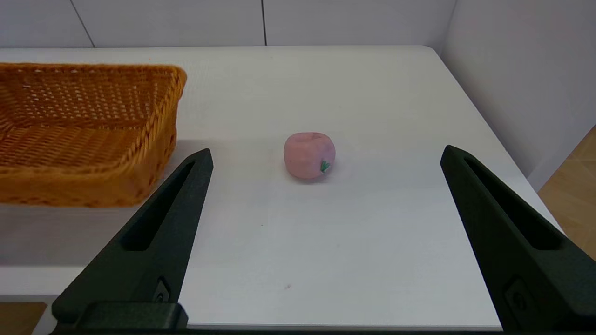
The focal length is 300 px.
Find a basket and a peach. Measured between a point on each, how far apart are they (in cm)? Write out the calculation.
Basket: pixel (158, 126), depth ~ 32.9 cm
Peach: pixel (308, 155), depth ~ 36.0 cm
Gap in the image plane ~ 16.9 cm
Depth gap = 36.0 - 32.9 = 3.1 cm
Straight-line distance = sqrt(gap in the image plane**2 + depth gap**2) = sqrt(16.9**2 + 3.1**2) = 17.2 cm
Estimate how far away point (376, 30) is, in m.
0.649
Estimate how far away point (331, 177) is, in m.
0.393
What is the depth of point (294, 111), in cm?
50.0
